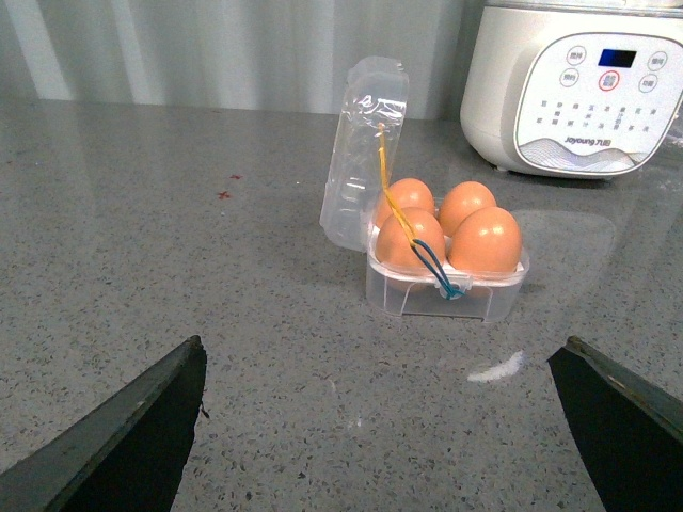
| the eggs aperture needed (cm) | 4 |
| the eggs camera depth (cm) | 24 |
